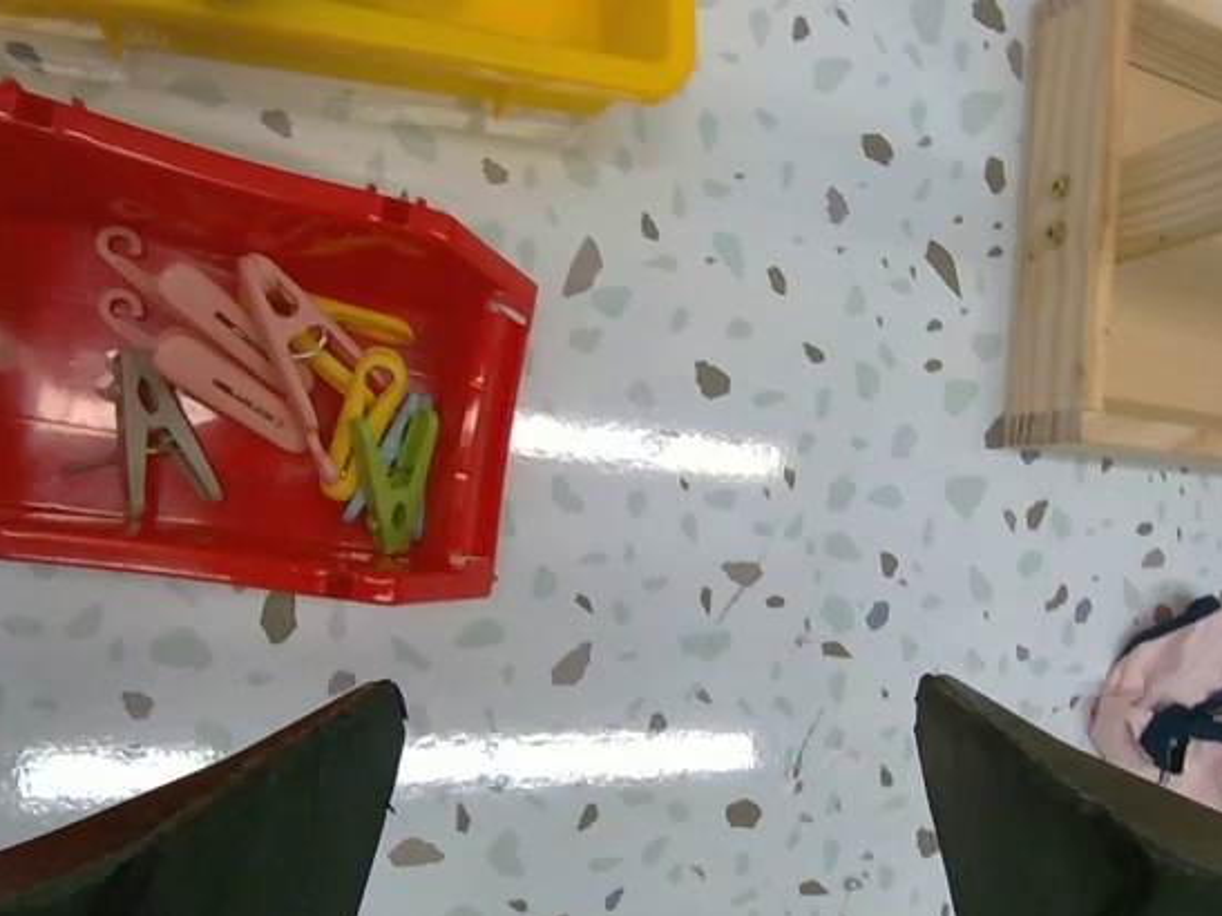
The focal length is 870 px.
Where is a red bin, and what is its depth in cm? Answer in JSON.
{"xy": [499, 380], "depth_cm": 31.4}
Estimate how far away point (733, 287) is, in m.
0.395
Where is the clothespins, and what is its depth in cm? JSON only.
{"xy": [307, 376], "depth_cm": 29.9}
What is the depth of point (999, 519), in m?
0.471
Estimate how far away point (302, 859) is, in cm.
10.8
